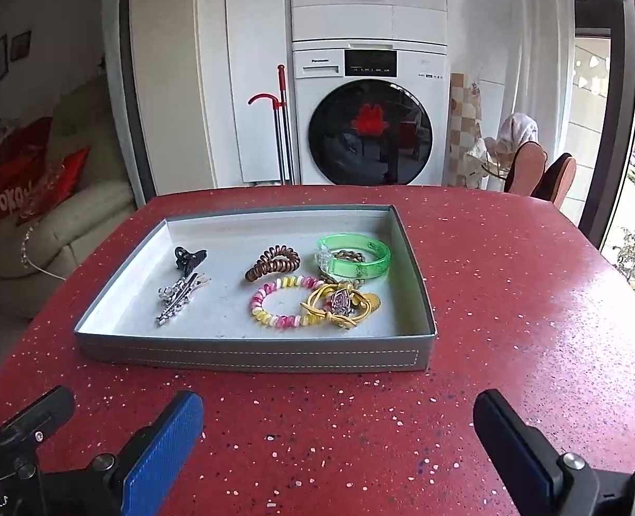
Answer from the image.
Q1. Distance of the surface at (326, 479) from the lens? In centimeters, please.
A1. 15.1 centimeters, roughly.

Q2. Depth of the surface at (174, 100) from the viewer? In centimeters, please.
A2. Somewhere near 93.5 centimeters.

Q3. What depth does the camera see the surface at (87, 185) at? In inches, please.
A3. Depth: 47.5 inches.

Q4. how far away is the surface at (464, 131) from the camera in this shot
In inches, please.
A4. Roughly 47.8 inches from the viewpoint.

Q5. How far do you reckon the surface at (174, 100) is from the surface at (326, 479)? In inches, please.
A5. 45.3 inches

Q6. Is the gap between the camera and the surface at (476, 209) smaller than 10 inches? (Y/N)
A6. N

